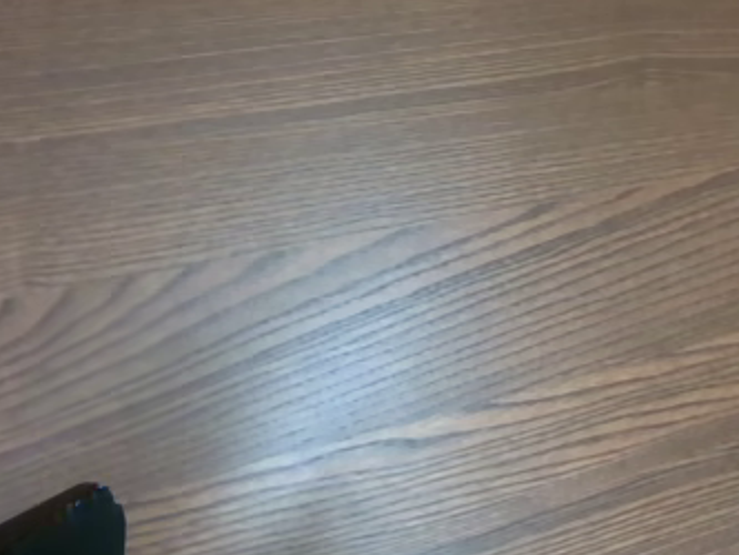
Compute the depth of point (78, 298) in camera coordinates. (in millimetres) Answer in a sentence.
From where the picture was taken, point (78, 298) is about 426 mm away.
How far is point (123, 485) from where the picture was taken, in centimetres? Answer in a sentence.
Seen from the camera, point (123, 485) lies at a depth of 40.5 cm.
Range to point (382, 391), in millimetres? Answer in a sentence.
Seen from the camera, point (382, 391) lies at a depth of 438 mm.
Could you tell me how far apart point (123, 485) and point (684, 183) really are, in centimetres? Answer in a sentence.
The vector from point (123, 485) to point (684, 183) has a length of 42.1 cm.
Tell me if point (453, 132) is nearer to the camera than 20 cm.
no
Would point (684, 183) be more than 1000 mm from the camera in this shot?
no
